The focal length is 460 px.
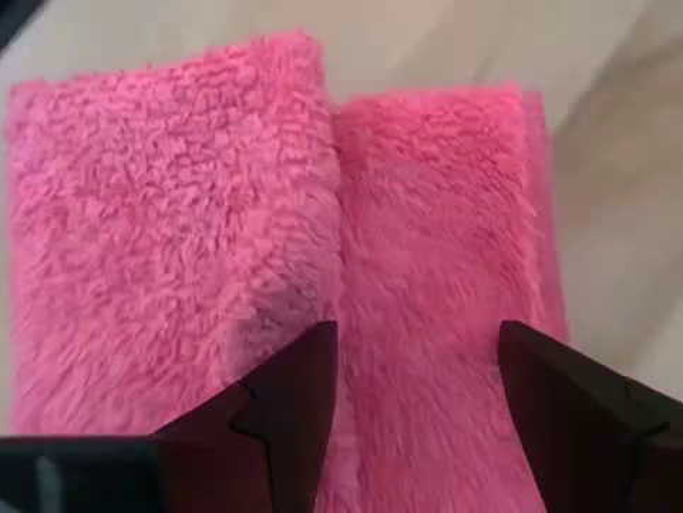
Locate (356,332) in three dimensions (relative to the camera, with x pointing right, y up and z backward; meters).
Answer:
(0.004, -0.018, -0.109)

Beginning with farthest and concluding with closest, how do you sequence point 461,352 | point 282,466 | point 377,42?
point 377,42 → point 461,352 → point 282,466

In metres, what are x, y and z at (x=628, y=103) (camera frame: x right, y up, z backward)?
(0.077, 0.041, -0.116)

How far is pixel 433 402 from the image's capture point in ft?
0.344

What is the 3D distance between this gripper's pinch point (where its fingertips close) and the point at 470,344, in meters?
0.010

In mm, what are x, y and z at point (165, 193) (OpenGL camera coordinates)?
(-40, 14, -109)

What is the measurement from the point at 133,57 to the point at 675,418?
158 mm

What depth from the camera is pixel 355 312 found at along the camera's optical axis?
0.109m

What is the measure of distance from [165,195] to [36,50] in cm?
8.1

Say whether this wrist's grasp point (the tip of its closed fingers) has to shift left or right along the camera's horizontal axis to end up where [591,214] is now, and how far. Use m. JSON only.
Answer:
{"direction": "right", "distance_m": 0.044}

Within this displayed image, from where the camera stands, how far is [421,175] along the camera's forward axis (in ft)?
0.362

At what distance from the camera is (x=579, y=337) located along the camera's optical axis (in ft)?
0.362

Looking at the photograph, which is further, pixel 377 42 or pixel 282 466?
pixel 377 42

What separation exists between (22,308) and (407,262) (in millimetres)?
90

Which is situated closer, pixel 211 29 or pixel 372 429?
pixel 372 429

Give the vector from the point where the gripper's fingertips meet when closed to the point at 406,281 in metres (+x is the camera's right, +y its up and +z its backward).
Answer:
(-0.005, 0.013, -0.001)

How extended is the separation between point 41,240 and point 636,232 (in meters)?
0.145

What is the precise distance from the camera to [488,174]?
10.8 centimetres

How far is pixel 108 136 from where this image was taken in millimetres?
112

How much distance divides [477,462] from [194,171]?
3.65 inches

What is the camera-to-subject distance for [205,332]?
10.5 cm

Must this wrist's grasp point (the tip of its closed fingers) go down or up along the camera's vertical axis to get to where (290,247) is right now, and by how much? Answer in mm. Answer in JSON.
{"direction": "up", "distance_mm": 21}

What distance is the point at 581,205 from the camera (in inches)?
4.52

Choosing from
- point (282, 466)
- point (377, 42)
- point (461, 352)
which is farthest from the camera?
point (377, 42)

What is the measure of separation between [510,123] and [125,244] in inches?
3.73

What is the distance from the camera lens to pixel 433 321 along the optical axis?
10.7cm

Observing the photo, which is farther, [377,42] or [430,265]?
[377,42]
